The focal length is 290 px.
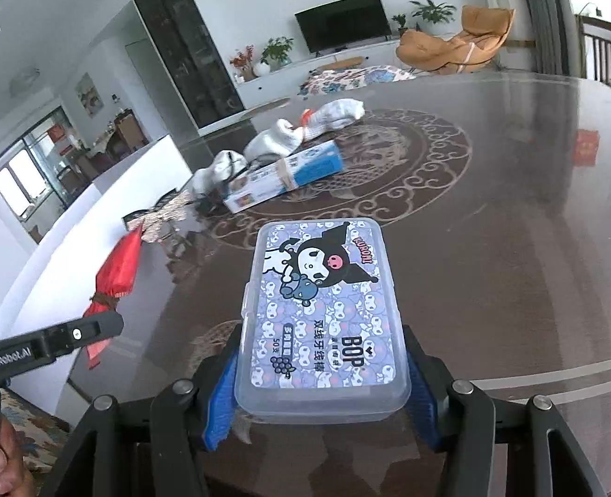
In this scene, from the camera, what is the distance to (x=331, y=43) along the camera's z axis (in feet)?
7.979

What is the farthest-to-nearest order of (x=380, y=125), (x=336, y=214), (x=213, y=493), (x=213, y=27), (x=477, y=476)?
(x=213, y=27) > (x=380, y=125) > (x=336, y=214) > (x=213, y=493) > (x=477, y=476)

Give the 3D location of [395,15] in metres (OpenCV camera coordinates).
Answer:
(0.838, -2.298, 2.028)

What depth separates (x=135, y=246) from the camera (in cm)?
22.0

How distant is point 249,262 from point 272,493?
19.6 cm

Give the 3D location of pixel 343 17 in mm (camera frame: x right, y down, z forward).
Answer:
(346, -2328, 2193)

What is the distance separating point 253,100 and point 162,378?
133.72 inches

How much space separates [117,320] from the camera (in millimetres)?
183

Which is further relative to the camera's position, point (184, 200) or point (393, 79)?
point (393, 79)

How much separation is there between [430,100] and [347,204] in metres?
0.310

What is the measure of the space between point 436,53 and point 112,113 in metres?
4.653

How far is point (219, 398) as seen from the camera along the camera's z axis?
0.252 feet

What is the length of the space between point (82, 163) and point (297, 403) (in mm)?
5094

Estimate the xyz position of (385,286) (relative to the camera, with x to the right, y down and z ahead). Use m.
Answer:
(0.031, 0.015, 0.107)

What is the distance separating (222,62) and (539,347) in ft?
12.006

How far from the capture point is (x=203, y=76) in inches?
115.82

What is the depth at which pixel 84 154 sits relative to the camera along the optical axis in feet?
11.332

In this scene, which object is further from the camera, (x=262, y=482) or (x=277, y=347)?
(x=262, y=482)

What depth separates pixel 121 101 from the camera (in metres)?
3.400

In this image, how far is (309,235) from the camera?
0.423 feet

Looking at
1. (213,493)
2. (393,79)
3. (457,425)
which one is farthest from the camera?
(393,79)

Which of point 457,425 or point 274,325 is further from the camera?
point 274,325

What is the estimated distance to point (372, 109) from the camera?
45.5 centimetres
